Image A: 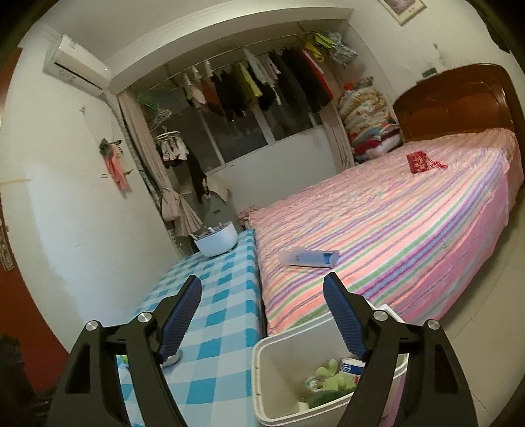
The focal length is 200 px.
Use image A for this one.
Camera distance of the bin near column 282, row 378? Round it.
0.3 m.
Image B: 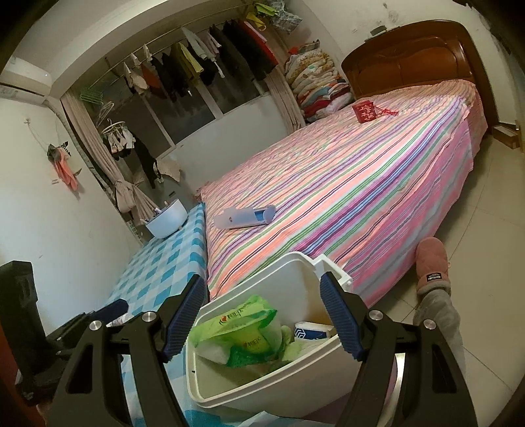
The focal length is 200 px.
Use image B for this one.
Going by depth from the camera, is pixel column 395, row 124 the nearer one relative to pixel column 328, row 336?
No.
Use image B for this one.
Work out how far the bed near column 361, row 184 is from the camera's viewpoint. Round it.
0.4 m.
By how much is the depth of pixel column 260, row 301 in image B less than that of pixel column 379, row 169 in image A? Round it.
0.9 m.
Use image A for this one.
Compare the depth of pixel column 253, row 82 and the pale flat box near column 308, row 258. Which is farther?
Pixel column 253, row 82.
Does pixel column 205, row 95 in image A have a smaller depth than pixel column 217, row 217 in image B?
No.
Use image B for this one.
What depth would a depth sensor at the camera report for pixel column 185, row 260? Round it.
0.5 m.
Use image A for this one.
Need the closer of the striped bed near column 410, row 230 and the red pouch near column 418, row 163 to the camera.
The striped bed.
